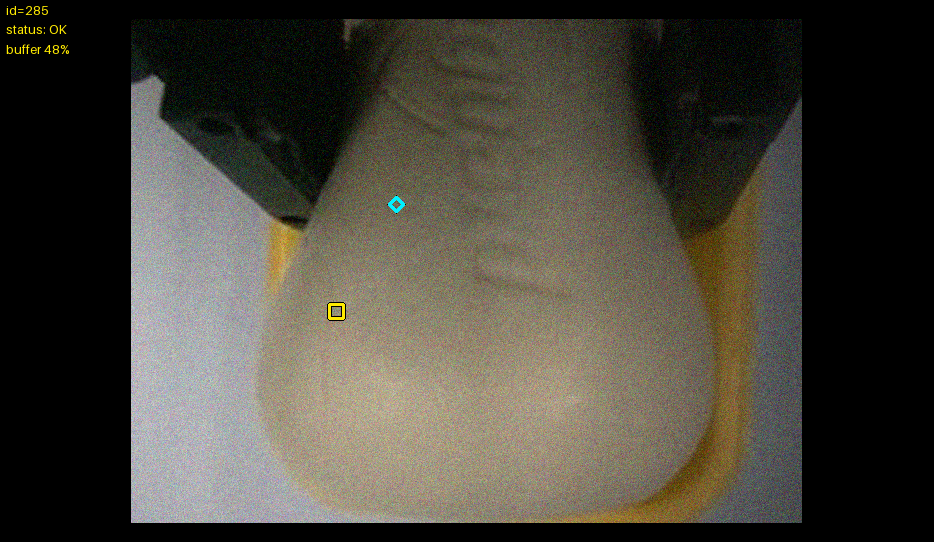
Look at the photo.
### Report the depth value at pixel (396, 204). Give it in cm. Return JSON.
{"value_cm": 7}

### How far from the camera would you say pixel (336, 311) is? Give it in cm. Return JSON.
{"value_cm": 7}

